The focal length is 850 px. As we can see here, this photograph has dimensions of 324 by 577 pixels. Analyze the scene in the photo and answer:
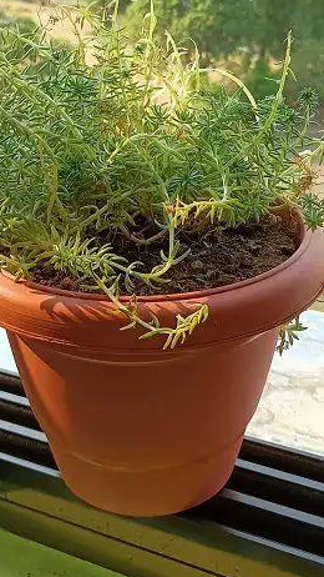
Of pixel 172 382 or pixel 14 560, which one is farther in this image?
pixel 14 560

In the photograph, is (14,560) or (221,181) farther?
(14,560)

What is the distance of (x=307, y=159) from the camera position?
703 mm

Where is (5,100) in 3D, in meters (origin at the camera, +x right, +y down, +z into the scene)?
(-0.12, -0.14, 0.64)

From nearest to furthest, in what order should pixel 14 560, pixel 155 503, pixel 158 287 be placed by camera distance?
1. pixel 158 287
2. pixel 155 503
3. pixel 14 560

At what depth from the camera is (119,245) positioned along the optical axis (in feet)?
2.20

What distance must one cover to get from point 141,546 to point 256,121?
1.39 feet

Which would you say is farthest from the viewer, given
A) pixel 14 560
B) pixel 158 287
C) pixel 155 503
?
pixel 14 560

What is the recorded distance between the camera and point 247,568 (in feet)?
2.62

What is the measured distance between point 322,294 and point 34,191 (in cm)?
24

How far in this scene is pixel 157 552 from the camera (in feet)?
2.72

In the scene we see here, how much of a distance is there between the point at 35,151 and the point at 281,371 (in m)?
0.43

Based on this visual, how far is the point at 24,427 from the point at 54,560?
0.14m

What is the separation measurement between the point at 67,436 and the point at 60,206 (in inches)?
7.9

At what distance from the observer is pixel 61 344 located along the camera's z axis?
61 cm

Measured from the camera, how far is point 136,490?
2.40 feet

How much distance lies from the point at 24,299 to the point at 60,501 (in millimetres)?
332

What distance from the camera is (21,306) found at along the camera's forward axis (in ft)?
2.00

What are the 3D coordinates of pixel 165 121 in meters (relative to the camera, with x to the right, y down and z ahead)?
(0.00, -0.13, 0.68)

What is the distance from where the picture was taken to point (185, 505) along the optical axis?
760 mm

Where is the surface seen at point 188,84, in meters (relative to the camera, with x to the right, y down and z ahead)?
(0.02, -0.17, 0.71)

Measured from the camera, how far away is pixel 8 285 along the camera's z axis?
0.62 metres

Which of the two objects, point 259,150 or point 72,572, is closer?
point 259,150
